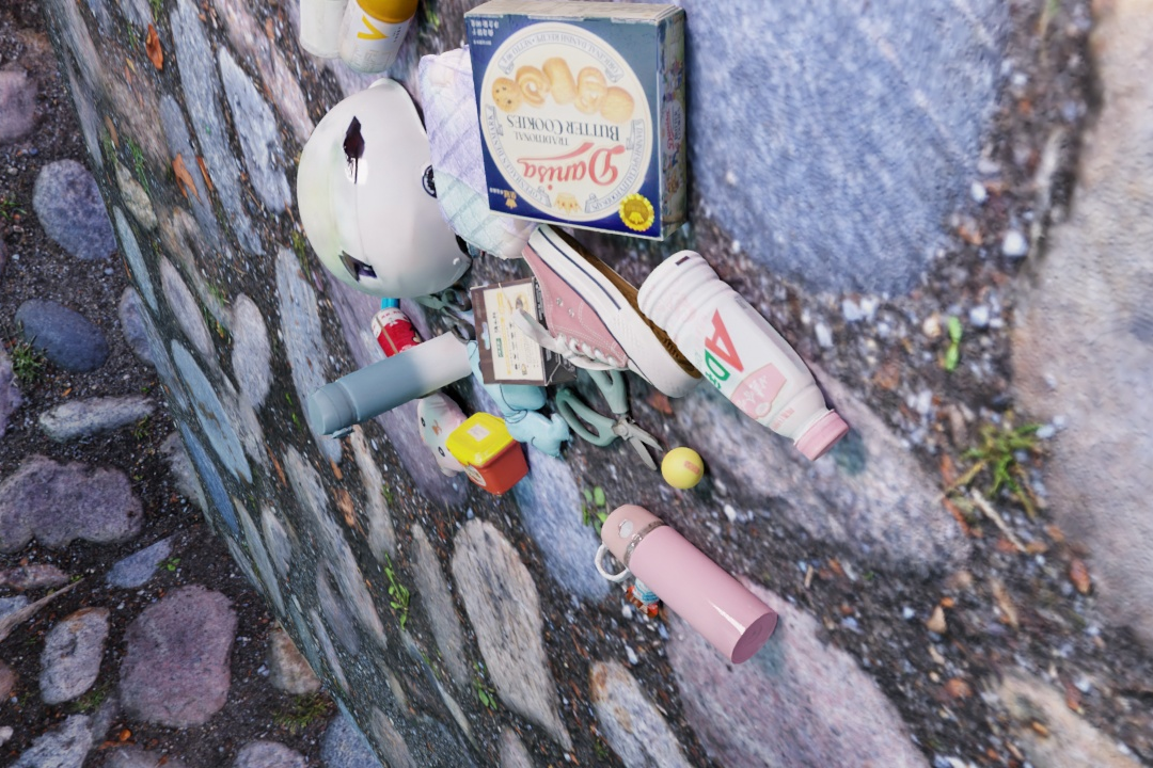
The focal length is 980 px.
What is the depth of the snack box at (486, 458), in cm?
126.1
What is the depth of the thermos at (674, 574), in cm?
100.7
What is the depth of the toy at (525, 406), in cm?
115.5
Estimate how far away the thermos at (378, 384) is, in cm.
123.8
